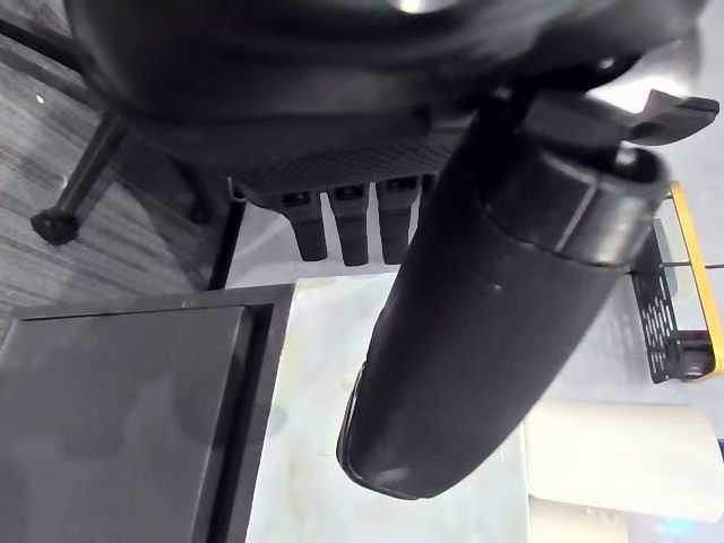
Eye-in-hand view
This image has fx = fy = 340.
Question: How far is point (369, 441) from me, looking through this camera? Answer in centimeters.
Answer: The depth is 8.0 centimeters.

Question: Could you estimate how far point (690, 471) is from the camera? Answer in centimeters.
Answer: Looks like 21.5 centimeters.

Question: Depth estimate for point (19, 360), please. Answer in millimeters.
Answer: Roughly 318 millimeters.

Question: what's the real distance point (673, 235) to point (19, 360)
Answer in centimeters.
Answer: Straight line: 81.5 centimeters.

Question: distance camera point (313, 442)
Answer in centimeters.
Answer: I'd say 18.7 centimeters.

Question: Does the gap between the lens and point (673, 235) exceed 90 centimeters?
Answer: no

